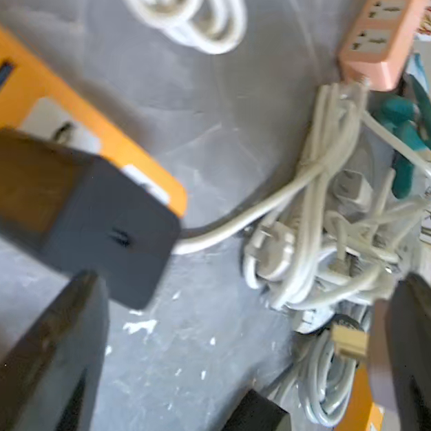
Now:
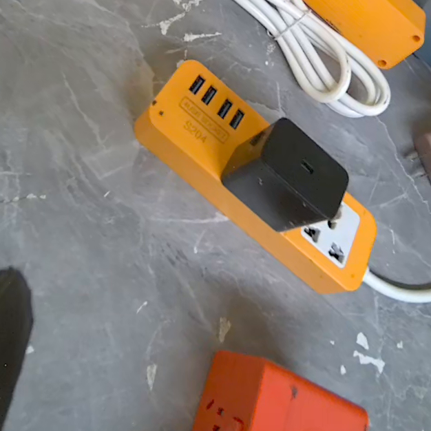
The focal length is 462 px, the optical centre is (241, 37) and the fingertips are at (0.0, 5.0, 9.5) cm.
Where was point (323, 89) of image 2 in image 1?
[156, 5]
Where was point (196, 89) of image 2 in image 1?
out of view
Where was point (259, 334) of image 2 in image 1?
out of view
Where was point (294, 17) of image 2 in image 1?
out of view
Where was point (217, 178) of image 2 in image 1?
out of view
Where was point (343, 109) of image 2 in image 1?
[177, 38]
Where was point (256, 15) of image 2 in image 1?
out of view
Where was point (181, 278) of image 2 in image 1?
out of view
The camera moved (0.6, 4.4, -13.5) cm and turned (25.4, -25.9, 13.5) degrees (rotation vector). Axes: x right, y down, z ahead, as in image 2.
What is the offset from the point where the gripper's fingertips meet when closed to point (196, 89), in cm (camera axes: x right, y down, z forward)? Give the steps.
In image 1: out of view, so can't triangulate
Depth by eye ≈ 27.7 cm
Right of the camera ≈ -2.7 cm
Down from the camera ≈ 2.9 cm
Offset = (right, down, depth) - fingertips = (-2.7, 2.9, 27.7) - (0.0, 5.0, 9.5) = (-2.7, -2.1, 18.2) cm
Between the fingers? no
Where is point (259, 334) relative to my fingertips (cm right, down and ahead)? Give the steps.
In image 1: out of view, so can't triangulate
Depth by eye ≈ 26.3 cm
Right of the camera ≈ 1.0 cm
Down from the camera ≈ 15.9 cm
Offset = (right, down, depth) - fingertips = (1.0, 15.9, 26.3) - (0.0, 5.0, 9.5) = (1.0, 10.9, 16.8) cm
Between the fingers? no
